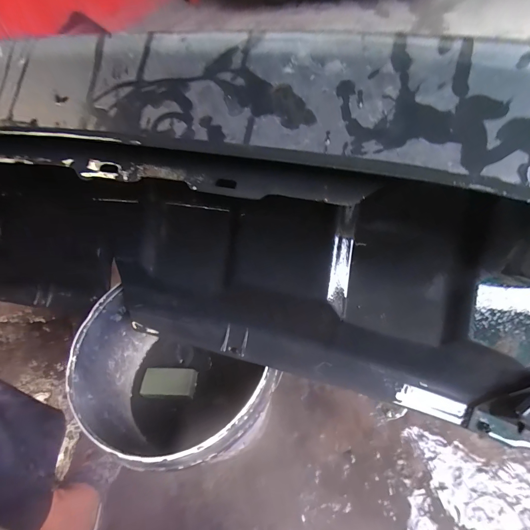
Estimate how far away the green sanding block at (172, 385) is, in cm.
57.9
